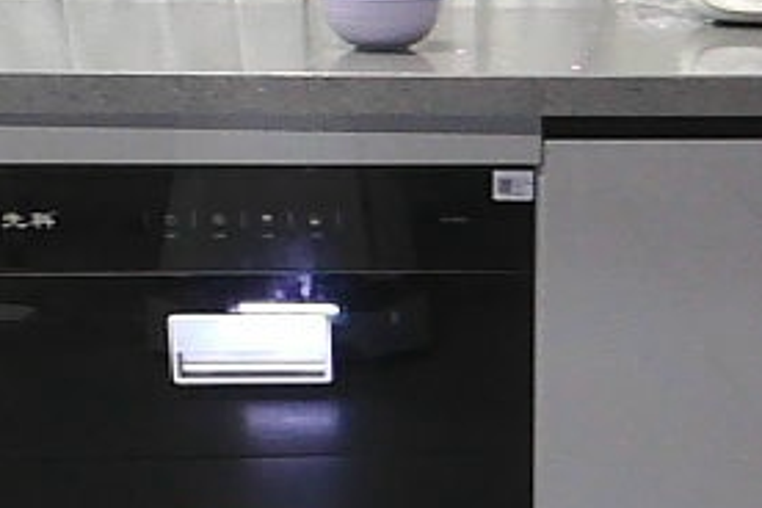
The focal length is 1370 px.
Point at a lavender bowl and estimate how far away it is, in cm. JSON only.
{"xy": [371, 15], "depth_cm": 143.8}
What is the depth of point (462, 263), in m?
1.346
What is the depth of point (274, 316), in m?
1.356
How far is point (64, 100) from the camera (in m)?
1.265
